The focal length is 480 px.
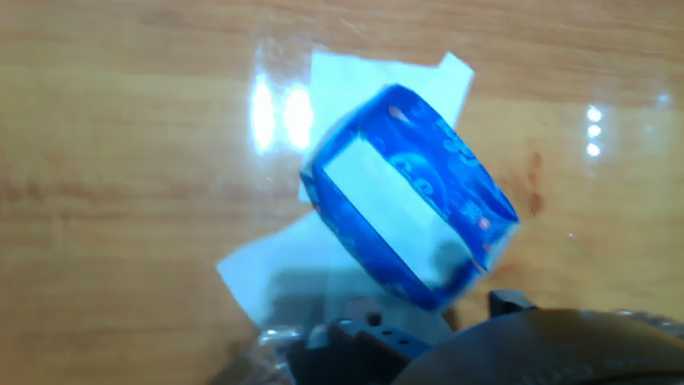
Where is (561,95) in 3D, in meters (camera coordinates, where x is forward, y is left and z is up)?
(0.403, -0.176, 0.083)

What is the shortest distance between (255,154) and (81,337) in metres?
0.185

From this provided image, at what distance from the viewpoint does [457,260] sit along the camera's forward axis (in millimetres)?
345

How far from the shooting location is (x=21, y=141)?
353 mm

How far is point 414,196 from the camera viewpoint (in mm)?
344

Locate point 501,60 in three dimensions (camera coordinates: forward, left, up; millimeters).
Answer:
(396, -125, 110)

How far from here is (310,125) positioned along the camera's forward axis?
0.378 m

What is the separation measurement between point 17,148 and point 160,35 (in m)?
0.132

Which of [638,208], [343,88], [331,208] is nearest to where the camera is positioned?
[331,208]

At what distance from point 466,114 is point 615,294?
0.196m

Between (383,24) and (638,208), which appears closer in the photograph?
(383,24)

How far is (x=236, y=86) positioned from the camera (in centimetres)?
37.1

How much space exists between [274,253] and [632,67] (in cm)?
33.6

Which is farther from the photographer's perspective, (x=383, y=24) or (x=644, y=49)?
(x=644, y=49)

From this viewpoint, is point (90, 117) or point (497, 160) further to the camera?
point (497, 160)

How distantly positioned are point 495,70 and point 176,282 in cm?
30.2

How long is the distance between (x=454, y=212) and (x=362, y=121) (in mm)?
94

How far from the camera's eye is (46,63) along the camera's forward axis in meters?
0.355

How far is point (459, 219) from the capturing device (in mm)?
352

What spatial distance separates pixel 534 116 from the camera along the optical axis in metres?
0.400

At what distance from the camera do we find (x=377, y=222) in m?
0.341

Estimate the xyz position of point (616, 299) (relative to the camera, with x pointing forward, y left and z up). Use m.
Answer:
(0.408, -0.224, -0.087)

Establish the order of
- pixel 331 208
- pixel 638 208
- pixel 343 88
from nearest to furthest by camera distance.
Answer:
pixel 331 208 < pixel 343 88 < pixel 638 208
